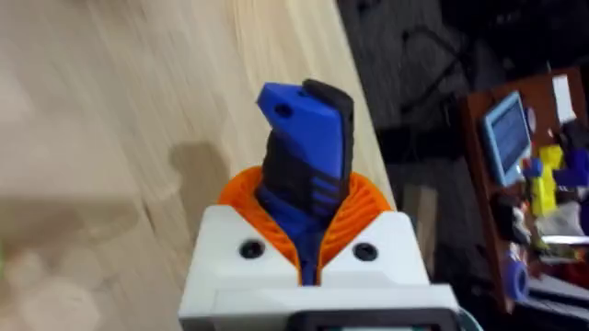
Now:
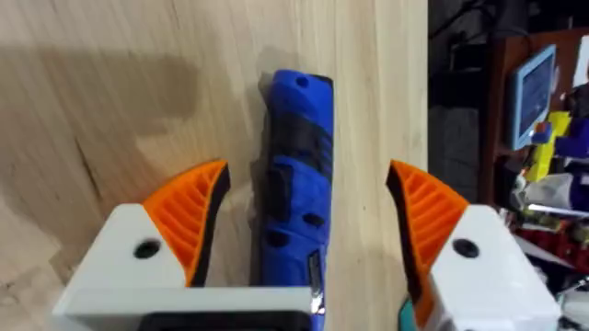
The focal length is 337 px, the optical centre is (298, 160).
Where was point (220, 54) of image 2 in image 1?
[220, 144]
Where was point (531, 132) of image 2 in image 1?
[518, 168]
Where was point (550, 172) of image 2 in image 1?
[557, 203]
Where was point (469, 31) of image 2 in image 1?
[458, 90]
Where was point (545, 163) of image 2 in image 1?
[548, 195]
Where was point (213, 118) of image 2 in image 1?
[220, 181]
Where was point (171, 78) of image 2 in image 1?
[193, 161]
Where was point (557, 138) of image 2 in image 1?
[554, 171]
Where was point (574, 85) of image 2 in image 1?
[561, 121]
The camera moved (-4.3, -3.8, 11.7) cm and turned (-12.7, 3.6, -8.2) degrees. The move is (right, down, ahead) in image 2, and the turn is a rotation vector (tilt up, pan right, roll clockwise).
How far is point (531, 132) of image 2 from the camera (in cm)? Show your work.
Same point in image 1: (518, 168)
Lens distortion: small
With the camera's turn undone = (518, 168) rotated by (12.7, -3.6, 8.2) degrees = (493, 123)
Parallax in x = 493 - 531 = -38 px
Pixels from centre = 493 - 298 = 195 px
Depth = (focal length * move right - pixels from centre * move ahead) / parallax = (337 * (-4.3) - 195 * 11.7) / (-38) = (-1449.1 - 2281.5) / (-38) = -3730.6 / (-38) = 98.2 cm
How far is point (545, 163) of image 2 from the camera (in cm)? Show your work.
Same point in image 1: (548, 195)
Lens distortion: small
With the camera's turn undone = (548, 195) rotated by (12.7, -3.6, 8.2) degrees = (513, 153)
Parallax in x = 513 - 545 = -32 px
Pixels from centre = 513 - 298 = 215 px
Depth = (focal length * move right - pixels from centre * move ahead) / parallax = (337 * (-4.3) - 215 * 11.7) / (-32) = (-1449.1 - 2515.5) / (-32) = -3964.6 / (-32) = 123.9 cm
